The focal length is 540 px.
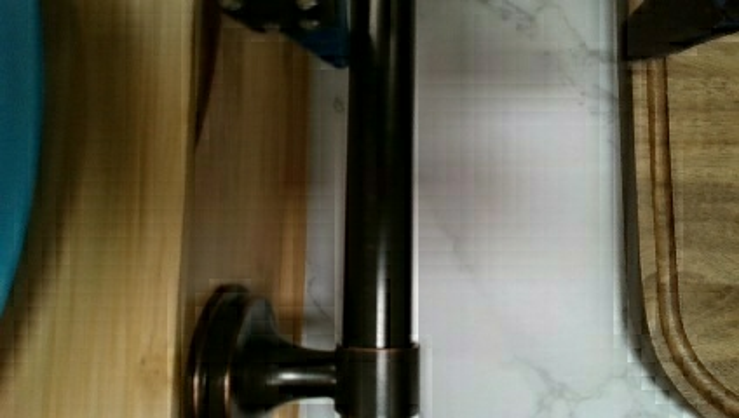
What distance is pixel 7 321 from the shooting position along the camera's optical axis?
0.120 metres

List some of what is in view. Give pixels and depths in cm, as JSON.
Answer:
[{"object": "round post", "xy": [262, 370], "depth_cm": 15.1}]

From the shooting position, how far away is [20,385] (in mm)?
119

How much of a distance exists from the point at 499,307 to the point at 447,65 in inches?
4.54

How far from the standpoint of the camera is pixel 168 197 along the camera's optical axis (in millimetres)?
122

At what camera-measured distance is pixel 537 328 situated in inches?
9.34

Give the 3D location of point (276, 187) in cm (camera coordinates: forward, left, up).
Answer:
(21.1, 4.0, 0.6)

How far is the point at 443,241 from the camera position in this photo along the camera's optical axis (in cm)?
24.6

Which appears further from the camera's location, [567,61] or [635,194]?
[567,61]

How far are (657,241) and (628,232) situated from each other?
13 millimetres

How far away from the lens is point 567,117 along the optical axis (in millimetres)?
246

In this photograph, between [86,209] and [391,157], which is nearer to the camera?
[86,209]

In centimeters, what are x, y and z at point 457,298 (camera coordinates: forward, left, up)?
(24.2, -3.6, -4.3)

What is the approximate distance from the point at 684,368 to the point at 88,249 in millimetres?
216

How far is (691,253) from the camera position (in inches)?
8.69

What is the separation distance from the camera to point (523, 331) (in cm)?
23.8

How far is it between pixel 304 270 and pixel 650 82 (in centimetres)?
17.3

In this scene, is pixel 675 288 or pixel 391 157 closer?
pixel 391 157
